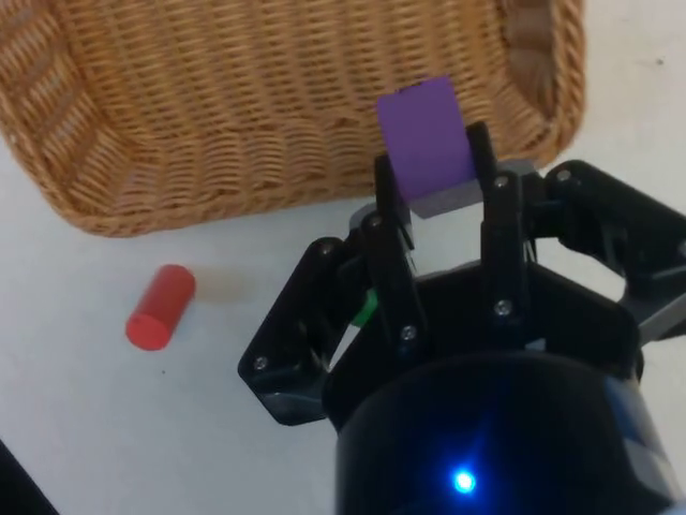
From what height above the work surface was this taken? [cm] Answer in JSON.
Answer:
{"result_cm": 37.6}
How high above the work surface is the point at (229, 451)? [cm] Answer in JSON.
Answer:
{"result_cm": 0.0}
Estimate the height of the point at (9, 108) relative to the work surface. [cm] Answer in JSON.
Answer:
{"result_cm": 5.6}
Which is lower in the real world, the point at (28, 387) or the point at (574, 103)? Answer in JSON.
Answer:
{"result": "point at (28, 387)"}
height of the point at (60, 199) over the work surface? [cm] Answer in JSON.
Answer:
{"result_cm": 5.5}
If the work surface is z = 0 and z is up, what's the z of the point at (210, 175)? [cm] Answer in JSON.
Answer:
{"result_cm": 3.2}
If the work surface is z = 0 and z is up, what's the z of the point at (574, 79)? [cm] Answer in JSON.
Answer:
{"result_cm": 5.4}
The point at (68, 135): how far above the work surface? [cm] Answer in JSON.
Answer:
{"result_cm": 3.2}
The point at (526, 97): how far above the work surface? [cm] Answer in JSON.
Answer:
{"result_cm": 2.5}
